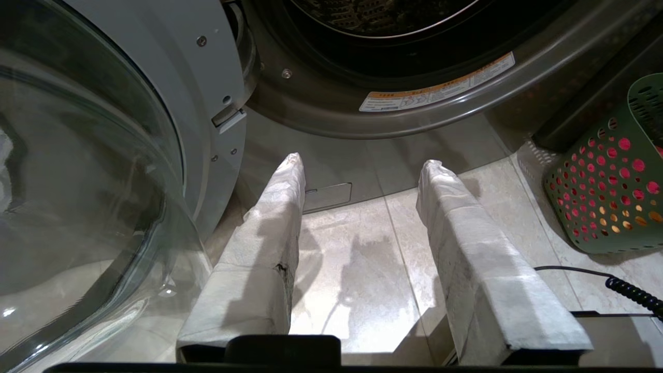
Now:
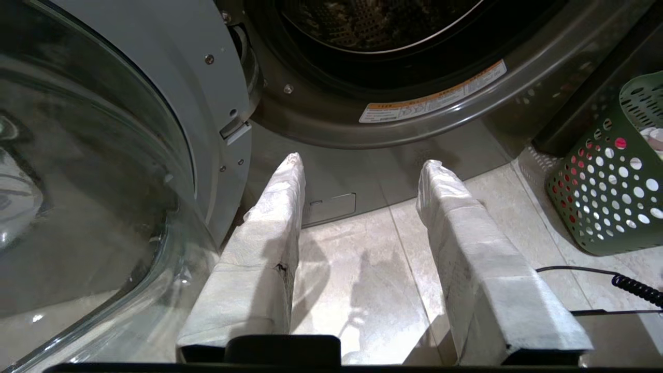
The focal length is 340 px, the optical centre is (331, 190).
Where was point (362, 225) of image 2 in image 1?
[356, 215]
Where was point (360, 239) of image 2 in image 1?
[354, 228]
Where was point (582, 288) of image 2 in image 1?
[572, 286]
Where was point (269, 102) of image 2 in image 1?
[266, 88]
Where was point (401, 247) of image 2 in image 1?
[395, 239]
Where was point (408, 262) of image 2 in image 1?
[401, 254]
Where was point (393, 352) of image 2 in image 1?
[383, 342]
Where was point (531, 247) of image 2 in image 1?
[525, 243]
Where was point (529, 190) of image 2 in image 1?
[526, 186]
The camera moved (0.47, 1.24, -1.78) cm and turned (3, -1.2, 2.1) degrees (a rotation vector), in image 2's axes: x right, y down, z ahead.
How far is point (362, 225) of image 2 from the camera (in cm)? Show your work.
In image 1: (356, 215)
Lens distortion: small
With the camera's turn undone = (356, 215) rotated by (-3, 1.2, -2.1) degrees = (365, 232)
Disparity in y = 232 - 225 = 7 px, too small to triangulate
Depth ~ 80.0 cm
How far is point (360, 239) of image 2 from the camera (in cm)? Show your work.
In image 1: (354, 228)
Lens distortion: small
With the camera's turn undone = (354, 228) rotated by (-3, 1.2, -2.1) degrees = (363, 245)
Disparity in y = 245 - 239 = 6 px, too small to triangulate
Depth ~ 78.7 cm
